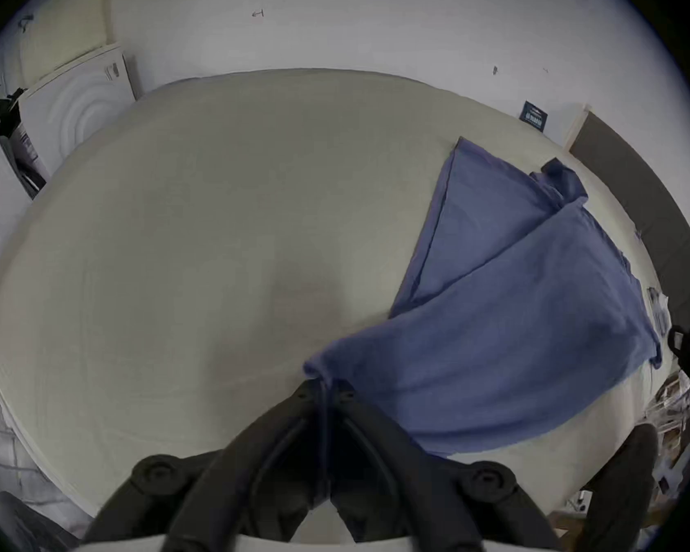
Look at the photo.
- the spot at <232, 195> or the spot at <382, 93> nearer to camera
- The spot at <232, 195>.
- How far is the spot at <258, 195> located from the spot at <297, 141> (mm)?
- 112 mm.
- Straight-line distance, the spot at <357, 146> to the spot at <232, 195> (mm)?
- 162 mm.
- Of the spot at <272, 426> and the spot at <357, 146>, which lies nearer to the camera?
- The spot at <272, 426>.
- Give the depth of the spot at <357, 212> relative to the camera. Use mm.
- 203 mm.
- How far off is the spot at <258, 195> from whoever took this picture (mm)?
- 201 mm.
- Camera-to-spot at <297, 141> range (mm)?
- 258 mm.
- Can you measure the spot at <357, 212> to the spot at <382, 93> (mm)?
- 417 mm.
